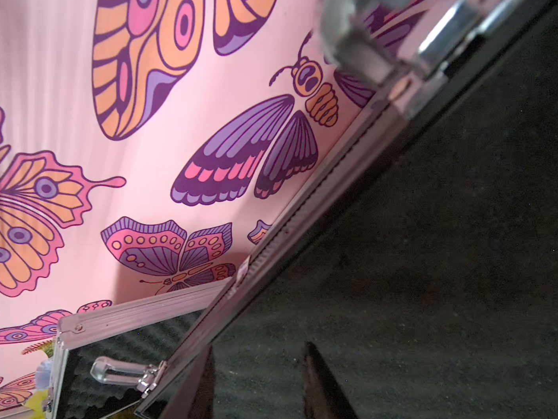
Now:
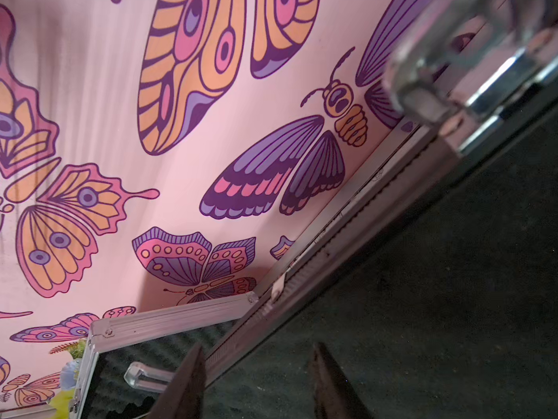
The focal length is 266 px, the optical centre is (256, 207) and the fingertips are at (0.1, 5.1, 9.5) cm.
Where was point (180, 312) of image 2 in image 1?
[155, 302]
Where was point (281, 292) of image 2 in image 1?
[245, 275]
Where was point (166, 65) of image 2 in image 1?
[121, 40]
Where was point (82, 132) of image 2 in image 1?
[31, 116]
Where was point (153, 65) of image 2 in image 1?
[106, 40]
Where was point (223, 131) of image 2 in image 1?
[189, 113]
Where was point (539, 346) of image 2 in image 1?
[492, 311]
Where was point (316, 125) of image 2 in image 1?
[286, 105]
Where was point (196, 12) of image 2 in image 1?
out of view
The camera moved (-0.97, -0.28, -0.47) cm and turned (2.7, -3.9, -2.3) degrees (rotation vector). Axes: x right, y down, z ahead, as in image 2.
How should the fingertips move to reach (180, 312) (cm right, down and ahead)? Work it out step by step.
In image 1: (155, 302)
Lens distortion: small
Without the rotation = (155, 302) rotated by (-2.7, 3.9, 2.3) degrees = (170, 310)
Parallax in x = 170 − 180 = -10 px
Pixels from centre = 170 − 256 = -86 px
Depth = (focal length × move right − pixels from centre × move ahead) ÷ parallax = (266 × (-0.97) − (-86) × (-0.47)) ÷ (-10) = (-258.02 − 40.42) ÷ (-10) = -298.44 ÷ (-10) = 29.8 cm
Right of the camera ≈ -8.5 cm
Down from the camera ≈ 10.9 cm
From the fingertips = (right, down, depth) − fingertips = (-8.5, 10.9, 29.8) − (0.1, 5.1, 9.5) = (-8.6, 5.8, 20.3) cm
Between the fingers? no
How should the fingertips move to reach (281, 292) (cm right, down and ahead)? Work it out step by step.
In image 1: (245, 275)
Lens distortion: small
Without the rotation = (245, 275) rotated by (-2.7, 3.9, 2.3) degrees = (260, 288)
Parallax in x = 260 − 281 = -21 px
Pixels from centre = 260 − 256 = 4 px
Depth = (focal length × move right − pixels from centre × move ahead) ÷ parallax = (266 × (-0.97) − 4 × (-0.47)) ÷ (-21) = (-258.02 − (-1.88)) ÷ (-21) = -256.14 ÷ (-21) = 12.2 cm
Right of the camera ≈ 1.2 cm
Down from the camera ≈ 3.6 cm
From the fingertips = (right, down, depth) − fingertips = (1.2, 3.6, 12.2) − (0.1, 5.1, 9.5) = (1.1, -1.5, 2.7) cm
Between the fingers? no
